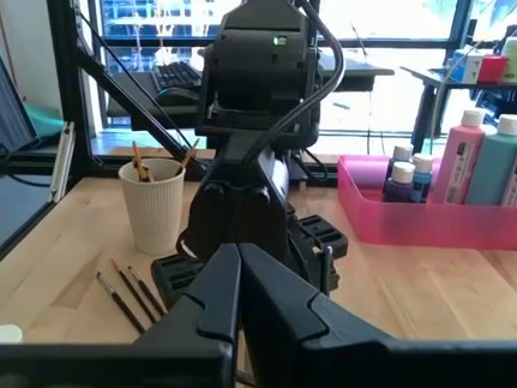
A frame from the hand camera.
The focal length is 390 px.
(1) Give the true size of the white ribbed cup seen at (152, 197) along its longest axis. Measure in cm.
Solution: 12.5
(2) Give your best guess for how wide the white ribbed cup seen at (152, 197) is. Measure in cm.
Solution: 6.9
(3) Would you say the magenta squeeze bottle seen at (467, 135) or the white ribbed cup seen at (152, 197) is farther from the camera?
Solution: magenta squeeze bottle
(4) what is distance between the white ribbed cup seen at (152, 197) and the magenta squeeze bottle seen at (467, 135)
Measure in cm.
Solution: 45.1
